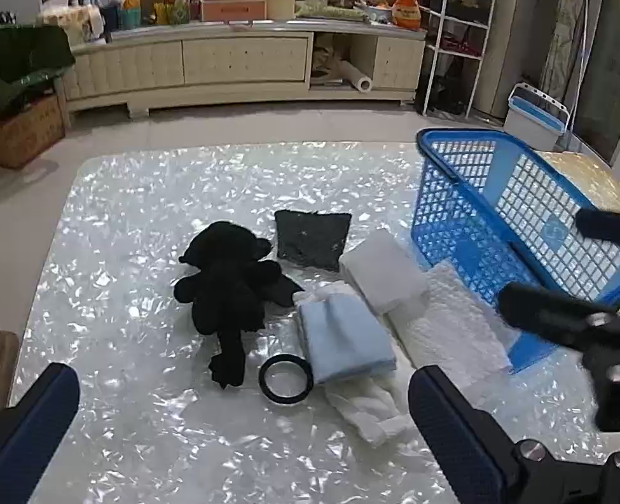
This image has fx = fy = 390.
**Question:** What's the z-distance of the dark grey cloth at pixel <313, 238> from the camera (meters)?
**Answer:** I'd estimate 0.442 meters.

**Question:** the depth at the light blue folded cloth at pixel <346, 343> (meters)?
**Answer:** 0.320 meters.

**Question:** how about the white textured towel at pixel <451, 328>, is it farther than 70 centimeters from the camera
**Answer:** no

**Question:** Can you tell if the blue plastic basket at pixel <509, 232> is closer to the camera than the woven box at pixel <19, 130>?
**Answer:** yes

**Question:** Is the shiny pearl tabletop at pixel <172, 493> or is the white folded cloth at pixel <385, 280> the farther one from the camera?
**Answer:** The white folded cloth is further.

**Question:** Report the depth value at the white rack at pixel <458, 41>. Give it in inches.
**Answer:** Around 69.9 inches.

